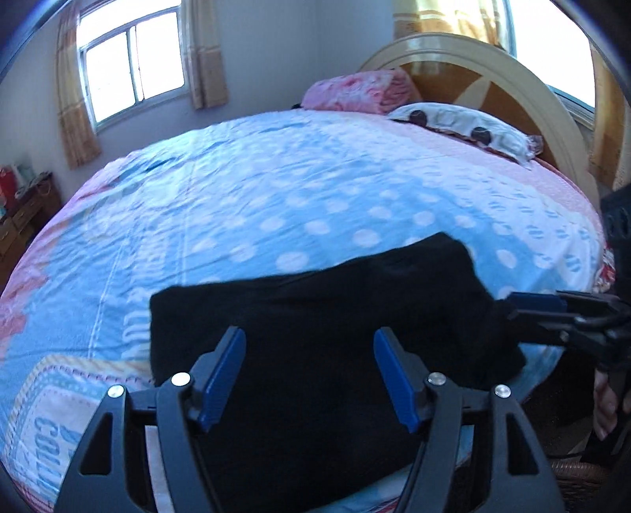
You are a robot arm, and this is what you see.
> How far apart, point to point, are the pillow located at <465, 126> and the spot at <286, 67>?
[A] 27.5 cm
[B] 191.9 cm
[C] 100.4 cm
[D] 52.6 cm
[B]
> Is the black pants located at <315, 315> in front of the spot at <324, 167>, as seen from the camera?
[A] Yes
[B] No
[A]
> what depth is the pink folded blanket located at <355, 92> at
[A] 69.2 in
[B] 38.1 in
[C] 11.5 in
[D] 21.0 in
[B]
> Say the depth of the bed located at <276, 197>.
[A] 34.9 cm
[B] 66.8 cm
[A]
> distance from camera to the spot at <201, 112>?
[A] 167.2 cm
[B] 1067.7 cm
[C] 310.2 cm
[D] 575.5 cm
[A]
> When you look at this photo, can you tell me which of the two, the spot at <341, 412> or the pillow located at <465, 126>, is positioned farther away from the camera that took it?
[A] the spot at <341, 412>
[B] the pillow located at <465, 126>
[B]
